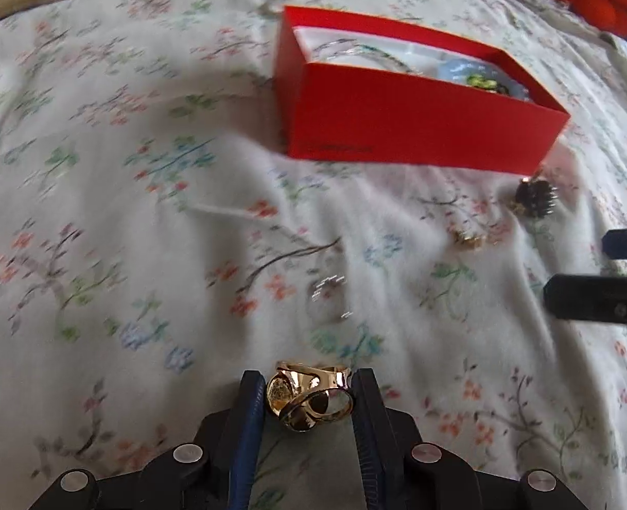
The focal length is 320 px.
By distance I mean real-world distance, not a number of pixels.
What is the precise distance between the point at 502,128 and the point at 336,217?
0.392ft

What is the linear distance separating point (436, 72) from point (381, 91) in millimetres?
80

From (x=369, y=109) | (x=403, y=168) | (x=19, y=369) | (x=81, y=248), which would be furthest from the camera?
(x=403, y=168)

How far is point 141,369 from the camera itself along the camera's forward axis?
117mm

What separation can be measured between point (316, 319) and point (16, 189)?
17.5cm

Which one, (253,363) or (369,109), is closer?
(253,363)

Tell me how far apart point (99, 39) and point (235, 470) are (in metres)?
0.337

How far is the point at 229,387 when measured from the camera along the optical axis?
11.9 centimetres

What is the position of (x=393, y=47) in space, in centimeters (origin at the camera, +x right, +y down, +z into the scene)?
(5.4, -14.1, 22.4)

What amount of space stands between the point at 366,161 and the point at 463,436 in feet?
0.479

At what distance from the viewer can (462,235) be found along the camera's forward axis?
0.183 m

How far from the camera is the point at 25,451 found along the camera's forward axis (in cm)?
9.1

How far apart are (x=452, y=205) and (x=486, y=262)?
0.037 metres

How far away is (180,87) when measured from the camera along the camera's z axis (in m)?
0.210

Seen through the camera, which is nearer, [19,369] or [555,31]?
[19,369]

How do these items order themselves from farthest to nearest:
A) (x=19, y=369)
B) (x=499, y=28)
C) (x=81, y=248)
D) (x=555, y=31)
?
1. (x=555, y=31)
2. (x=499, y=28)
3. (x=81, y=248)
4. (x=19, y=369)

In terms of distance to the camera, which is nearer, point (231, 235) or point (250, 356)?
point (250, 356)

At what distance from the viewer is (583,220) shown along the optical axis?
0.209 m

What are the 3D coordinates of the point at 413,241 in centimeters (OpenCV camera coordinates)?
(4.8, -0.7, 17.5)

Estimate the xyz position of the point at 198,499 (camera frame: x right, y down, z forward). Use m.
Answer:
(-0.024, 0.049, 0.062)

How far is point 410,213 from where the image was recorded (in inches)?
7.26

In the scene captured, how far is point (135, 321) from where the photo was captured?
12.6cm

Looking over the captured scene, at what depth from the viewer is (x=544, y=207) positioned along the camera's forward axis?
0.200 meters
